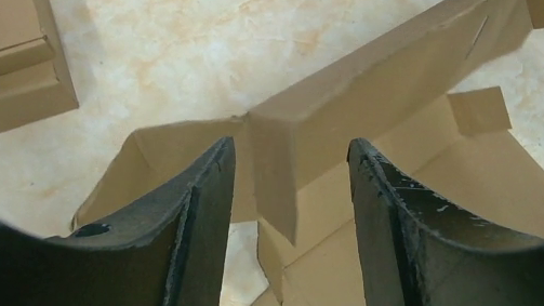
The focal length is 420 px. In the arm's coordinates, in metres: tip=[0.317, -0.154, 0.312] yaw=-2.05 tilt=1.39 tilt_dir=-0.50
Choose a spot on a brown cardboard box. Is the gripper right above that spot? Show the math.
Brown cardboard box: at (5, 75)
Spot straight below the gripper: (262, 265)
Error right in the picture ≈ -0.244 m
Error up in the picture ≈ 0.146 m
Picture right, in the arm's axes = (cos(yaw), sin(yaw)) = (cos(-2.05), sin(-2.05)) = (-0.461, -0.887)
Picture up, in the arm's axes = (-sin(yaw), cos(yaw)) = (0.887, -0.461)
Move = error right × picture right + error up × picture up = -0.244 × (-0.461, -0.887) + 0.146 × (0.887, -0.461) = (0.242, 0.149) m
New position = tip + move = (0.317, -0.154) + (0.242, 0.149) = (0.559, -0.005) m
Length of the move = √(0.242² + 0.149²) = 0.284 m
Lined up (within 0.02 m)? 0.284 ≥ 0.02, so no
